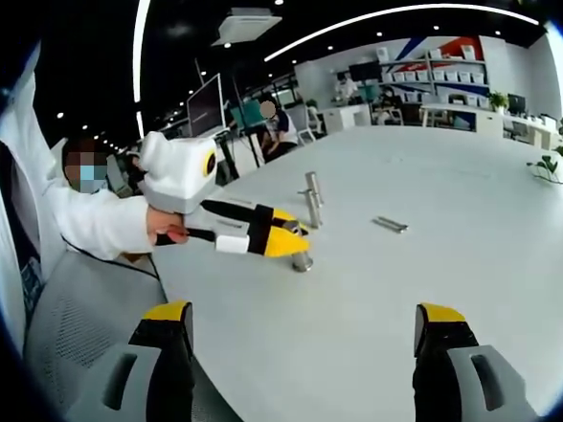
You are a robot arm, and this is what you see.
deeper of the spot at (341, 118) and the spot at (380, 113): The spot at (380, 113).
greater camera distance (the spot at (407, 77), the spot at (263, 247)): The spot at (407, 77).
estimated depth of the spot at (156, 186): 17cm.
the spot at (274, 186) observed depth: 53cm.
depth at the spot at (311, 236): 30cm.
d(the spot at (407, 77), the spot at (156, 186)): 573cm.
